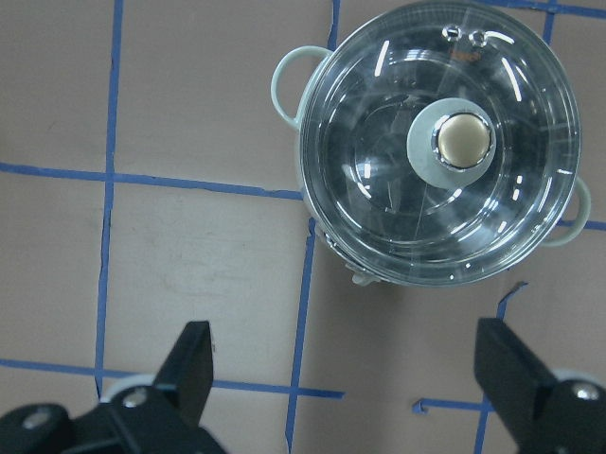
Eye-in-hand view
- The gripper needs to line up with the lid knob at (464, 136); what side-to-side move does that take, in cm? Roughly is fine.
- 9 cm right.
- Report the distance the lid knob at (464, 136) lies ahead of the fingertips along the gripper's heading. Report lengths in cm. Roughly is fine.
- 18 cm.
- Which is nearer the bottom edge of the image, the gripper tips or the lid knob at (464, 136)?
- The gripper tips.
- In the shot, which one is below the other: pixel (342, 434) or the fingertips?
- Pixel (342, 434).
